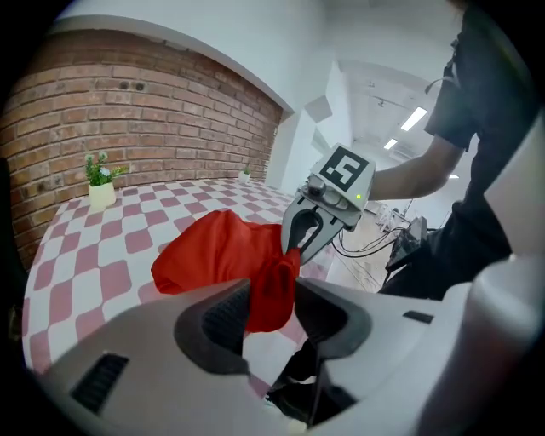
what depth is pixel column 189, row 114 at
477 millimetres.
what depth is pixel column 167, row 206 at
368 millimetres.
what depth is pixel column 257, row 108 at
777 millimetres.
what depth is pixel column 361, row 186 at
143 millimetres.
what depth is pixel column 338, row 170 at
162 millimetres.
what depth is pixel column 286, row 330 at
161 millimetres.
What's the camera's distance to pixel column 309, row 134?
1188 millimetres.
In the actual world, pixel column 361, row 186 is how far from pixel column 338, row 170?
39 millimetres.
